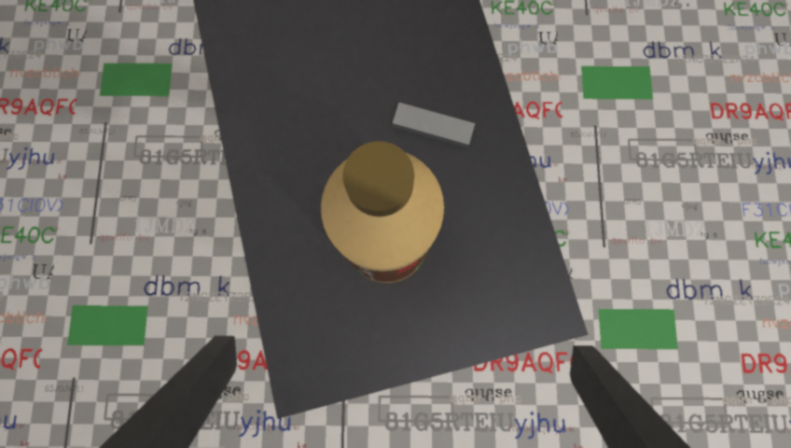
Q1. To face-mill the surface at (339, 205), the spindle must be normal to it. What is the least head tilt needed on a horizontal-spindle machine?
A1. 27°.

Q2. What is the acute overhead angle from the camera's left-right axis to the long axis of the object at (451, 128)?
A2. 16°.

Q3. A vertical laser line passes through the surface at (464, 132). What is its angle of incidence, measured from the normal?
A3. 0°.

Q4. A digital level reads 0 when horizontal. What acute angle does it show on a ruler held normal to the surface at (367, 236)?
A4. 27°.

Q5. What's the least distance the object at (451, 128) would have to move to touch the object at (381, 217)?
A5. 6.5 cm.

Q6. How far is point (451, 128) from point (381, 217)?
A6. 20.7 cm.

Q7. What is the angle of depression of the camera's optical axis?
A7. 80°.

